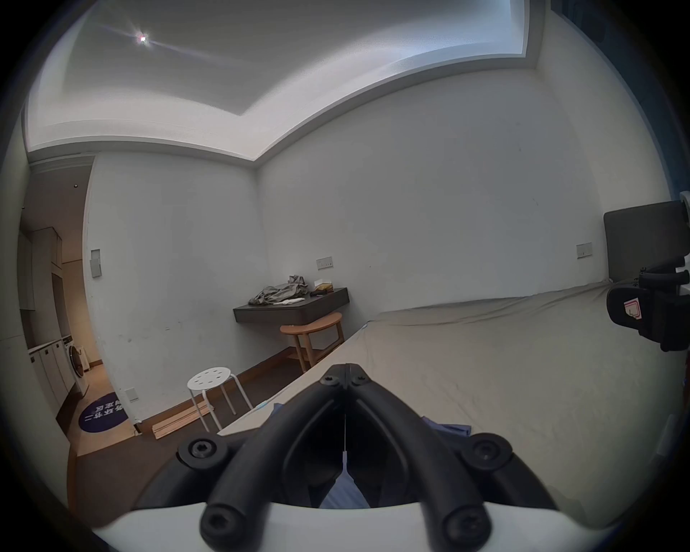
**the depth at the surface at (202, 289), in m? A rough figure will do.**
1.5 m

**depth from camera for the surface at (365, 194)
Answer in m. A rough figure will do.**
1.6 m

**how far is the surface at (355, 122) from the surface at (346, 252) in real life
Answer in m. A rough figure will do.**
1.2 m

**i need the depth for the surface at (346, 252)
Answer in m. A rough figure will do.**
1.7 m

**If I drew a straight line from the surface at (407, 388) to the surface at (399, 107), how long would it be, in m? A rough figure will do.**
1.9 m

**Say the depth of the surface at (355, 122). Answer in m. A rough figure will do.**
1.5 m

